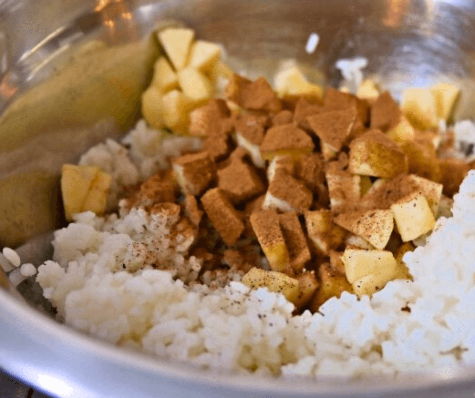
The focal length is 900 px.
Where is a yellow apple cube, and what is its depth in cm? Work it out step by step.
Position in the image: (76, 187)
Edges: (67, 220), (82, 165)
Span in the image = √((82 - 67)² + (220 - 165)²) = 57 px
Actual span ≈ 1.7 cm
Distance from the camera = focal length · actual span / span in the image = 900 · 1.7 / 57 = 26.8 cm
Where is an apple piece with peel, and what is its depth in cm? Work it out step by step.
Position in the image: (376, 156)
Edges: (349, 149), (407, 164)
Span in the image = √((407 - 349)² + (164 - 149)²) = 60 px
Actual span ≈ 1.7 cm
Distance from the camera = focal length · actual span / span in the image = 900 · 1.7 / 60 = 25.5 cm
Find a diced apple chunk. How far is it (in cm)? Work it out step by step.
Position in the image: (271, 239)
Edges: (260, 211), (284, 271)
Span in the image = √((284 - 260)² + (271 - 211)²) = 65 px
Actual span ≈ 1.8 cm
Distance from the camera = focal length · actual span / span in the image = 900 · 1.8 / 65 = 24.9 cm
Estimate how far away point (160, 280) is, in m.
0.233
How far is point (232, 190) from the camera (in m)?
0.273
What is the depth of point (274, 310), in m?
0.230
